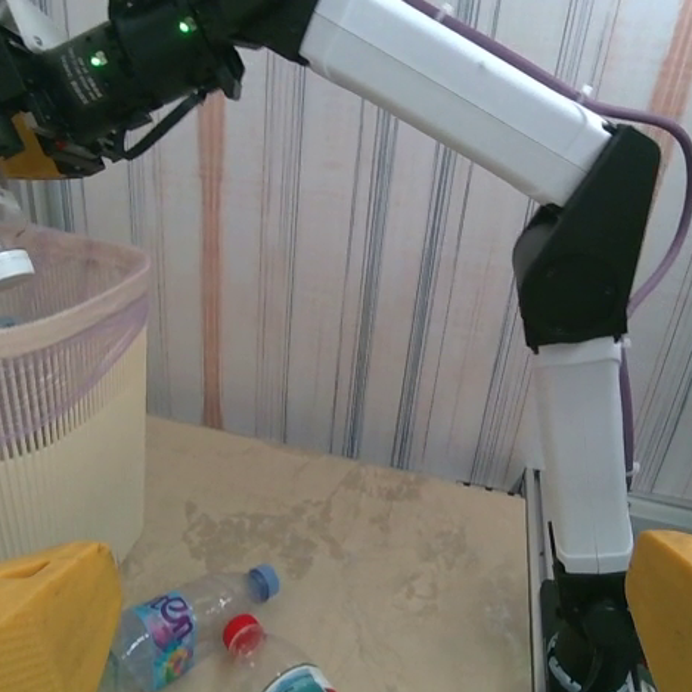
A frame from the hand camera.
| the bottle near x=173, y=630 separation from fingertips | 43 cm |
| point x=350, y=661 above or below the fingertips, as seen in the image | below |
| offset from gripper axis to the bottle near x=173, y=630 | 15 cm left, 33 cm down |
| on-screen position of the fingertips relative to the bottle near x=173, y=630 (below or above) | above |
